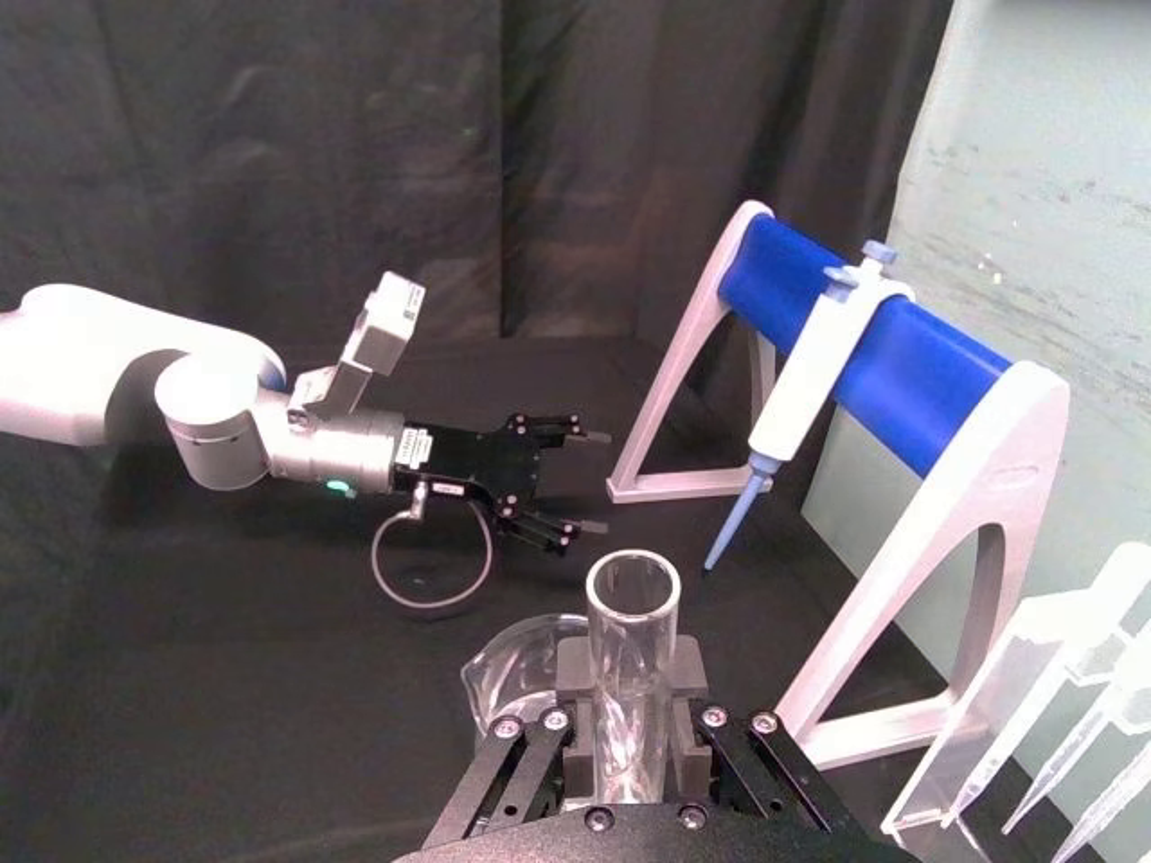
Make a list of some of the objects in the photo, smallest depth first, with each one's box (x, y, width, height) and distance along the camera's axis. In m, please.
- clear glass beaker: [460, 613, 128, 126]; 0.360 m
- white and blue pipette: [703, 241, 211, 331]; 0.395 m

